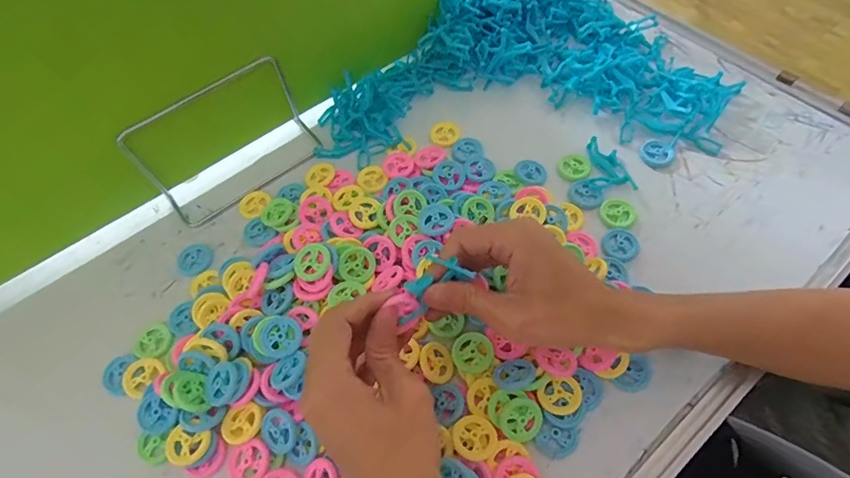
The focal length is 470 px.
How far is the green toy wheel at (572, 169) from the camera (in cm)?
43.2
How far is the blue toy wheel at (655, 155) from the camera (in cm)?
43.5
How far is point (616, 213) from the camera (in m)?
0.400
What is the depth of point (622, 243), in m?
0.389
